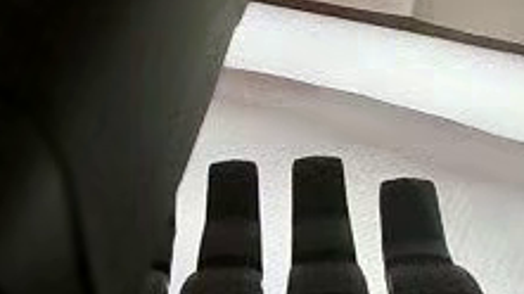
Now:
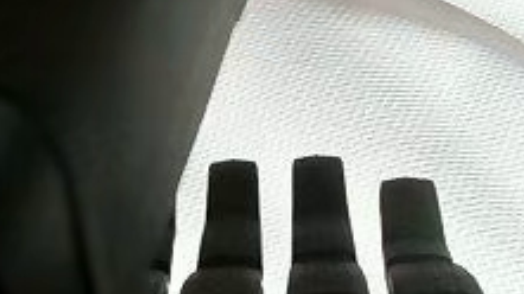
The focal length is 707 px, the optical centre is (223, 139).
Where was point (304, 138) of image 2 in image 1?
out of view
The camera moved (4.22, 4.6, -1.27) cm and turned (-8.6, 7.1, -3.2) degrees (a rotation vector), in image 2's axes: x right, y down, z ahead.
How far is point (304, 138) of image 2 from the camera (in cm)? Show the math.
Same point in image 1: out of view, so can't triangulate
Estimated depth ≈ 34.9 cm
